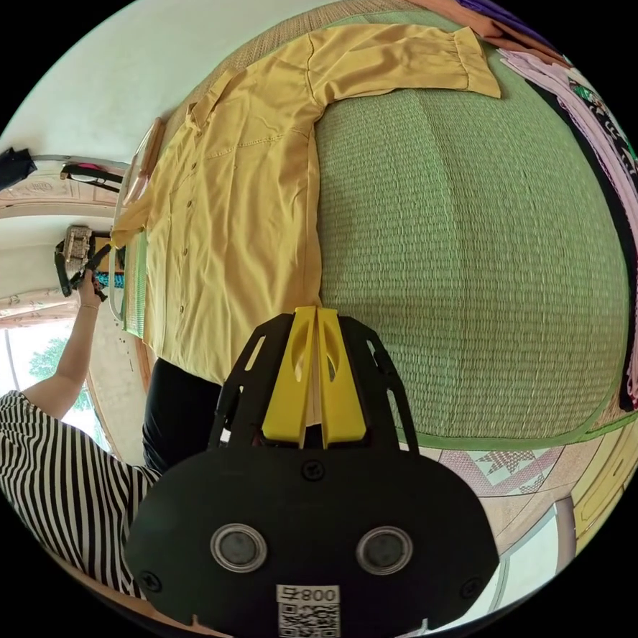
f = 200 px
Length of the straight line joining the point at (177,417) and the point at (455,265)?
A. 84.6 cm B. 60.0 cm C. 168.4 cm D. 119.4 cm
B

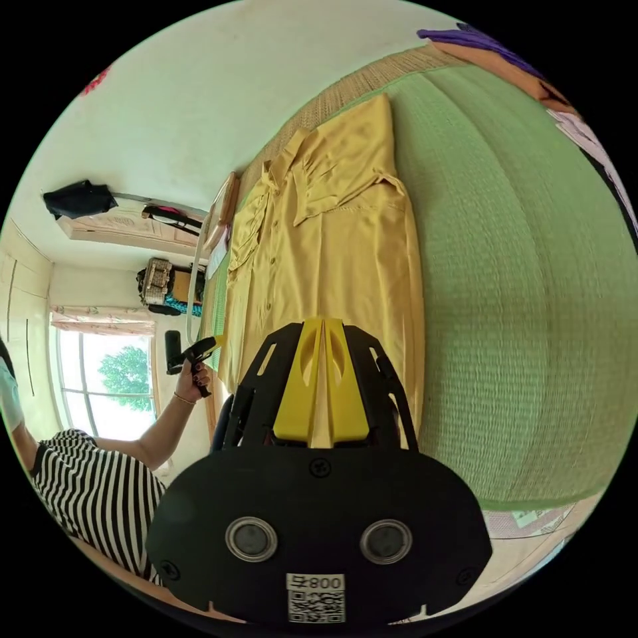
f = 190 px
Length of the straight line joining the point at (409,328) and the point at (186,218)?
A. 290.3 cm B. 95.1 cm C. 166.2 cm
C

